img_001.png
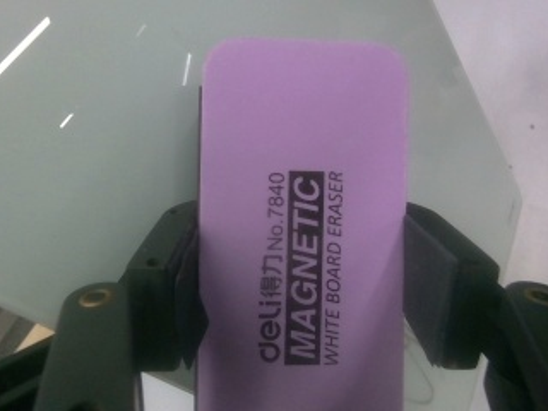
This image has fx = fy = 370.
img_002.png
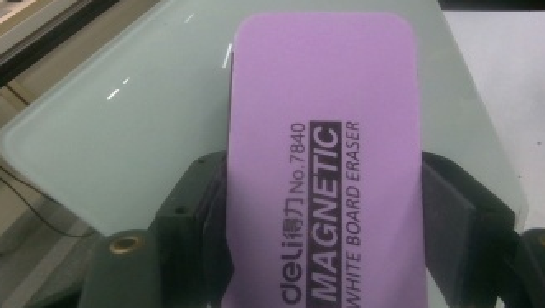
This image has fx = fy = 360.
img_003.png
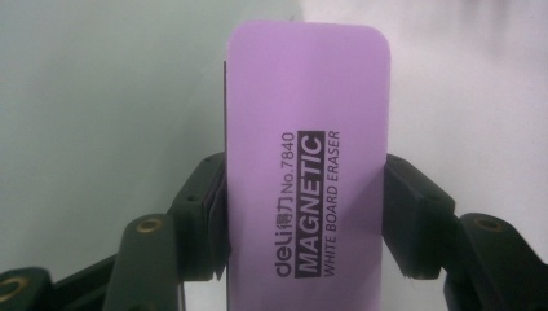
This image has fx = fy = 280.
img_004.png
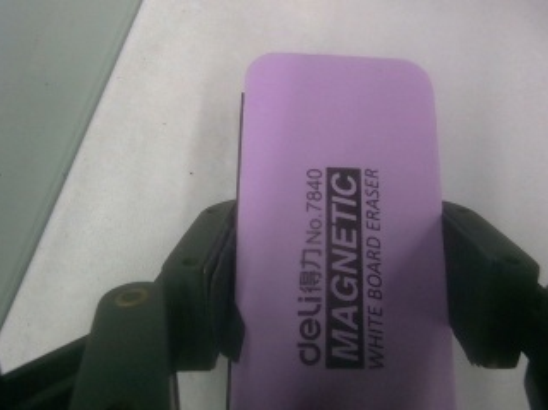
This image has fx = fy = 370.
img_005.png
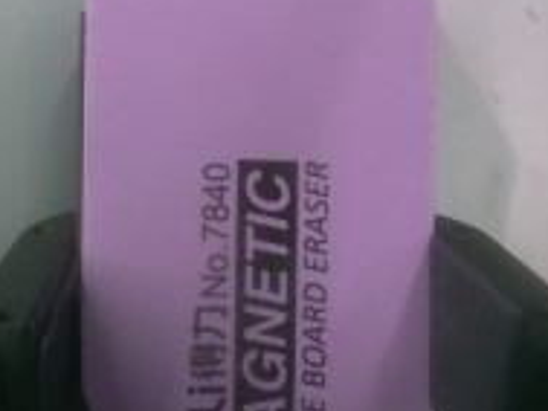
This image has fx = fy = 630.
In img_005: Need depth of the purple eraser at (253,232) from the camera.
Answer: 7.7 cm
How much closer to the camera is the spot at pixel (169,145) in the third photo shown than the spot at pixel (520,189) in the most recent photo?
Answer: 6.6 cm
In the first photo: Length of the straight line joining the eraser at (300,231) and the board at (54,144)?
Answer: 6.3 cm
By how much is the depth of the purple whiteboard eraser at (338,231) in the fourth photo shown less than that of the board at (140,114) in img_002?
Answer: 3.6 cm
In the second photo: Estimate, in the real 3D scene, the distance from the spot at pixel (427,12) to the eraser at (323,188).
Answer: 19.1 cm
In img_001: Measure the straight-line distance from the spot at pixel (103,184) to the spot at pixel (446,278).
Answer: 8.3 cm
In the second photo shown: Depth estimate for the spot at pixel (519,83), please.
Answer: 39.6 cm
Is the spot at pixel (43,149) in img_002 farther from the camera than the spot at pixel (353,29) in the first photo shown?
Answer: no
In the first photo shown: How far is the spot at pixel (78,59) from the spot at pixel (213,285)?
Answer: 6.7 cm
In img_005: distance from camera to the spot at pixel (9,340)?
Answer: 6.1 cm
